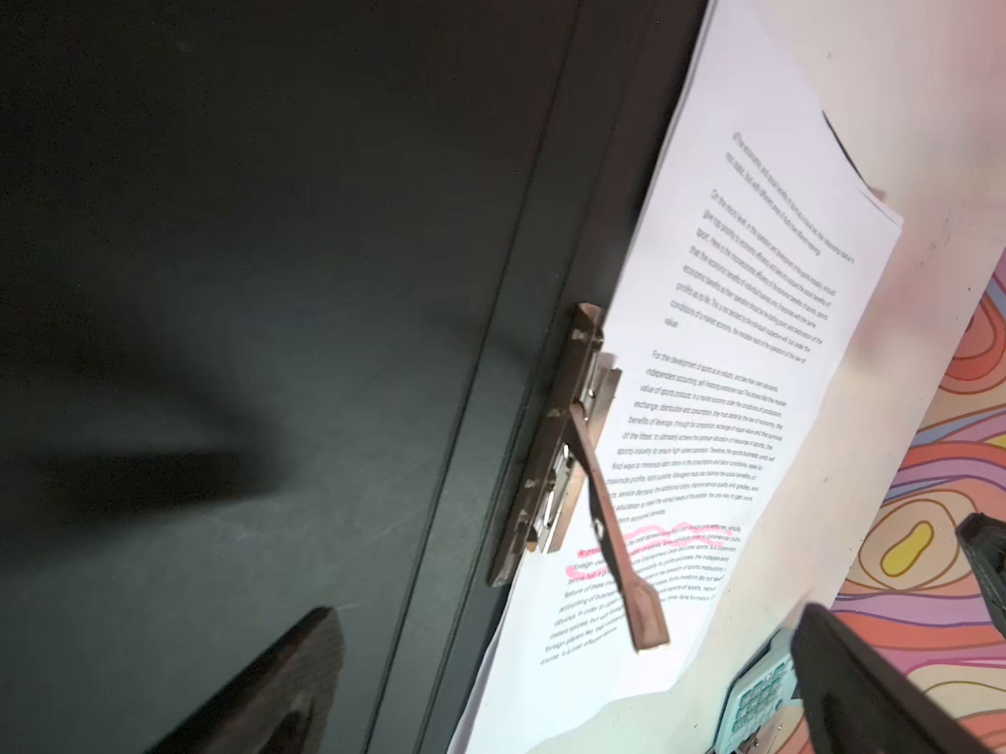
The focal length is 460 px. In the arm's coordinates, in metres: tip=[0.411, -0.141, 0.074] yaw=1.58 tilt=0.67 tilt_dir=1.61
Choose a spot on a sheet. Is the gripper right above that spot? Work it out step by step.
Sheet: at (766, 235)
Spot straight below the gripper: (430, 490)
Gap right in the picture ≈ 0.164 m
Gap up in the picture ≈ 0.053 m
Picture right, in the arm's axes = (cos(yaw), sin(yaw)) = (cos(1.58), sin(1.58)) = (-0.009, 1.000)
Picture up, in the arm's axes = (-sin(yaw), cos(yaw)) = (-1.000, -0.009)
Move = gap right × picture right + gap up × picture up = 0.164 × (-0.009, 1.000) + 0.053 × (-1.000, -0.009) = (-0.054, 0.164) m
Goal = tip + move = (0.411, -0.141) + (-0.054, 0.164) = (0.357, 0.023) m
Length of the move = √((-0.054)² + 0.164²) = 0.173 m
Lined up (within 0.02 m)? 0.173 ≥ 0.02, so no
